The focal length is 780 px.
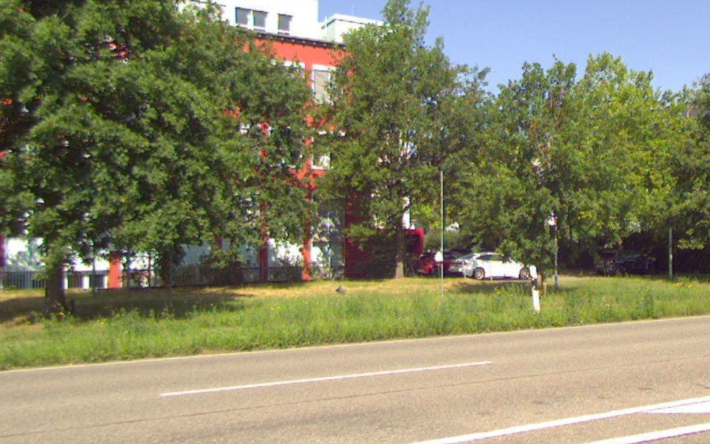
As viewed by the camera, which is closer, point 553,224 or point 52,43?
point 52,43

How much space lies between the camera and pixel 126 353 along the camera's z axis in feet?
36.7

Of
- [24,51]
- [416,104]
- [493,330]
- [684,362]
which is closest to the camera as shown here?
[684,362]

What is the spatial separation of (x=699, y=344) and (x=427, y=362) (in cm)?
389

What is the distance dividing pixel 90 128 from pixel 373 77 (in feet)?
63.2

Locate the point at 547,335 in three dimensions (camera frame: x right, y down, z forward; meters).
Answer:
(3.03, 1.71, 11.92)

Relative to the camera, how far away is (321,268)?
4482 centimetres

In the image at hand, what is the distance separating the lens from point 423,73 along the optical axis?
36933 millimetres

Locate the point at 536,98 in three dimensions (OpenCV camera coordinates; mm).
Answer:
(6363, -4159, 26591)

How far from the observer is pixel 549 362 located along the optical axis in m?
8.68

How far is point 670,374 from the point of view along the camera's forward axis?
7.57 m

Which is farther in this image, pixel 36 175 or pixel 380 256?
pixel 380 256

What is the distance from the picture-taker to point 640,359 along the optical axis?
8.75 metres

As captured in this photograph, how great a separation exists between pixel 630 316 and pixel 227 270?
2618cm

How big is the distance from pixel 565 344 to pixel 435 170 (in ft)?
89.6

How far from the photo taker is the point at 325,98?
131ft

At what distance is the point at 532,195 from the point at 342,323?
522 inches

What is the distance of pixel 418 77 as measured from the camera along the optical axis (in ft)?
124

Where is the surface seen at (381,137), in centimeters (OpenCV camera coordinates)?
(124, -355, 3420)

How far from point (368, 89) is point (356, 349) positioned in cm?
2468

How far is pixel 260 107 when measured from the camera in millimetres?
31315

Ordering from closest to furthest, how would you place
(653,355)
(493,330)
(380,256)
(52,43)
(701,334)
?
(653,355) → (701,334) → (493,330) → (52,43) → (380,256)

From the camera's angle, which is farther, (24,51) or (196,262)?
(196,262)
